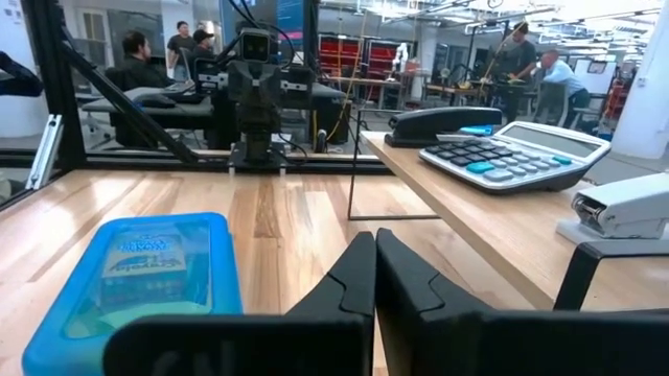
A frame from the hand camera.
Estimate the camera's range to the small crayon box at <152, 262>. Use mm. 329 millimeters
Estimate the camera's range to pixel <79, 352>. Use mm. 224 millimeters
Estimate the camera's range to pixel <320, 305>. Use mm. 61 millimeters
Estimate the camera's range to the case at <147, 282>. Use mm. 307 millimeters
Estimate the camera's range to pixel <510, 33>. Use mm. 4156 millimeters
